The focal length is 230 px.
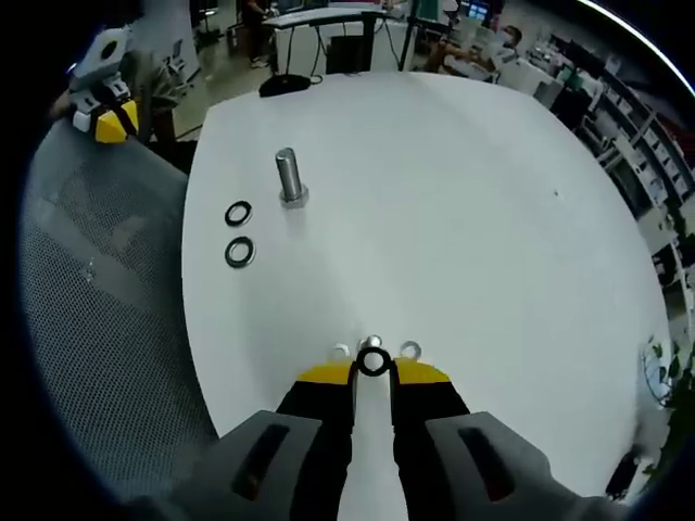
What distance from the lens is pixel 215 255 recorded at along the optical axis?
21.3 cm

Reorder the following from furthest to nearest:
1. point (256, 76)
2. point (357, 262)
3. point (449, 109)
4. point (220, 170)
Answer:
point (256, 76) > point (449, 109) > point (220, 170) > point (357, 262)

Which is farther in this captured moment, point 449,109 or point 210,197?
point 449,109

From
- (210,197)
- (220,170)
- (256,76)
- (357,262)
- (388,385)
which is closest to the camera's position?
(388,385)

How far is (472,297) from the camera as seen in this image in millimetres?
217

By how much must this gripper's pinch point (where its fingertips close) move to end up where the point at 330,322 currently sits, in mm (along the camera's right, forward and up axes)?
(-41, 70, -1)

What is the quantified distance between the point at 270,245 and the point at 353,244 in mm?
86

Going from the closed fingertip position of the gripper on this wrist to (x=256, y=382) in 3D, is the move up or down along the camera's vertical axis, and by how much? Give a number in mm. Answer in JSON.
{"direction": "down", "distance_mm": 55}

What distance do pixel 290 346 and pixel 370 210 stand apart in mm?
165

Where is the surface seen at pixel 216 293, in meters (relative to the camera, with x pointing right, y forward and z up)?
(-0.150, 0.197, -0.035)

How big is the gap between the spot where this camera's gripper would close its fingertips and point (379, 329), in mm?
71

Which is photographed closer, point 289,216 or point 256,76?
point 289,216

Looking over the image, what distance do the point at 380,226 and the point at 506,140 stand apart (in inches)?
14.73

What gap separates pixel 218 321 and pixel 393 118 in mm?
393

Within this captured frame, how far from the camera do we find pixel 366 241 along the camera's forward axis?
0.770 feet

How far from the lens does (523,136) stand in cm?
39.9

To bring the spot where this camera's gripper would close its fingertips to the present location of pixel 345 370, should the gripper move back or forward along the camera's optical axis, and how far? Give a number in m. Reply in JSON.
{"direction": "back", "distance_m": 0.035}

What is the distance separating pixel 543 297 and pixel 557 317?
0.038m

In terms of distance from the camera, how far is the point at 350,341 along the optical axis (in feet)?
0.630

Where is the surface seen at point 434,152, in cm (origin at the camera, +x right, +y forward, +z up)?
(10.7, 31.0, 16.2)

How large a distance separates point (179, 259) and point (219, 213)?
0.263ft

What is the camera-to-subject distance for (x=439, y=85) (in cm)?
45.7

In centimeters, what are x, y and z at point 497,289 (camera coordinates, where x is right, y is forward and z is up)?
(14.9, 22.4, -3.3)

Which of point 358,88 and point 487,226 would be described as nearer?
point 487,226

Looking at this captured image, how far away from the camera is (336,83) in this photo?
0.404 meters

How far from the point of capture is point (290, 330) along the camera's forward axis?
19.1 cm

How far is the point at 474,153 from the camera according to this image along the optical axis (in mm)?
324
